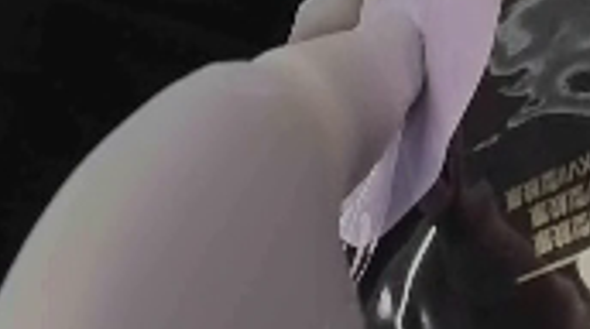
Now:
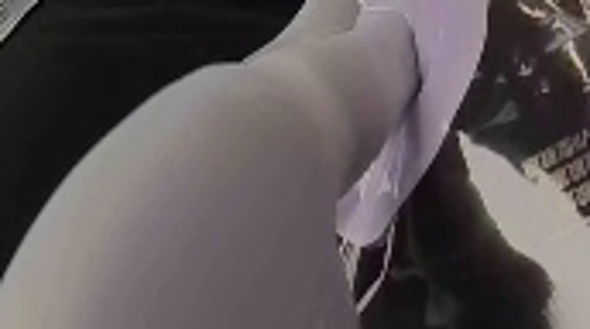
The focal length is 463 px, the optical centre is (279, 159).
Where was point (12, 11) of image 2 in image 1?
out of view
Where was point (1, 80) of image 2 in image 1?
out of view
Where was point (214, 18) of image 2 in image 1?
out of view
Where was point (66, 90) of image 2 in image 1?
out of view
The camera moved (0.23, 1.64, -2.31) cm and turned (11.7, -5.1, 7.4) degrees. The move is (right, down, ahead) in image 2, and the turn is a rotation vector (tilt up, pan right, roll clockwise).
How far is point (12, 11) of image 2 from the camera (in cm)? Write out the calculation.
Match in image 1: out of view, so can't triangulate
Depth by eye ≈ 145.6 cm
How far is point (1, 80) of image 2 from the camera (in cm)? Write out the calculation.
Match in image 1: out of view, so can't triangulate
Depth by eye ≈ 127.9 cm
